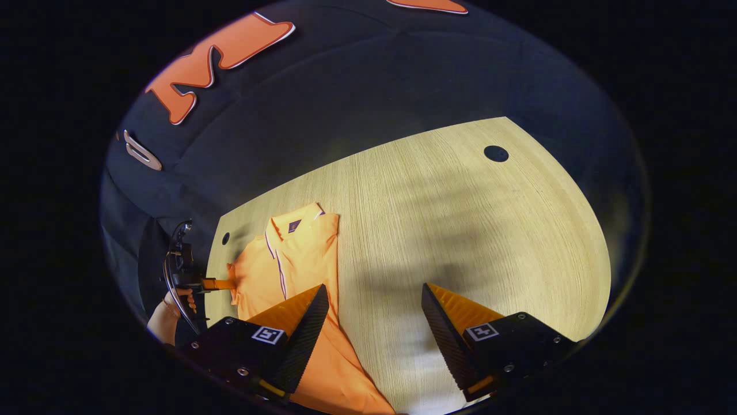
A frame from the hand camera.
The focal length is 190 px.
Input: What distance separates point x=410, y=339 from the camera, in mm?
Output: 182 millimetres, roughly.
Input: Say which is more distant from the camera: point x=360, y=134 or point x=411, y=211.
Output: That would be point x=360, y=134.
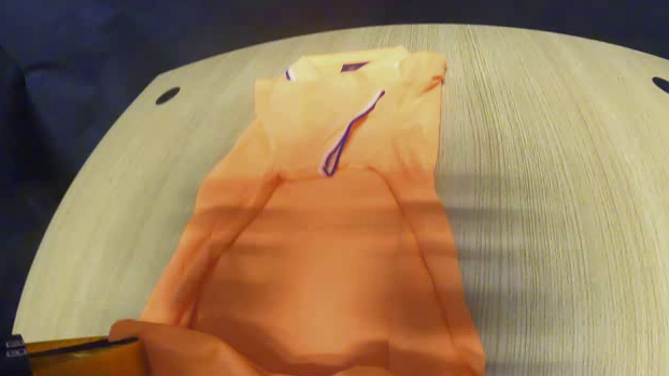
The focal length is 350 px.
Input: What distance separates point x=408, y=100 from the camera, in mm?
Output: 361 millimetres, roughly.
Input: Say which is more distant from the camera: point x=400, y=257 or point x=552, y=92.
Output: That would be point x=552, y=92.
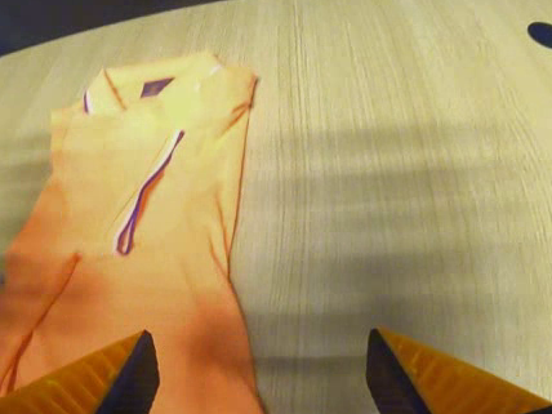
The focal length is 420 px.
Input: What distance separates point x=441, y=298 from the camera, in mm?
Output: 259 millimetres, roughly.
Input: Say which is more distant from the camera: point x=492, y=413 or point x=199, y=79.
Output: That would be point x=199, y=79.
